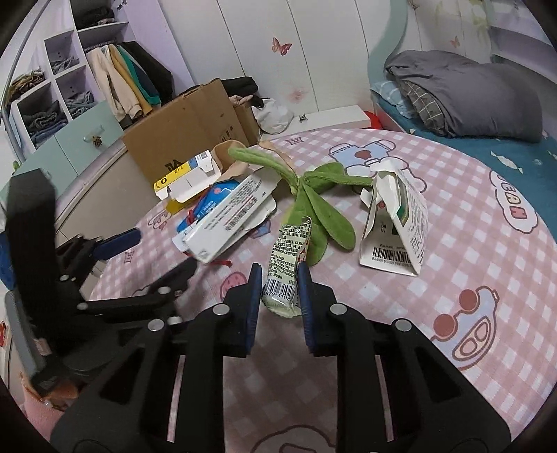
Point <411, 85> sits 699 mm from the camera.
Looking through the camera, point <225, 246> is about 182 mm away.
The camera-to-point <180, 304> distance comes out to 165 mm.
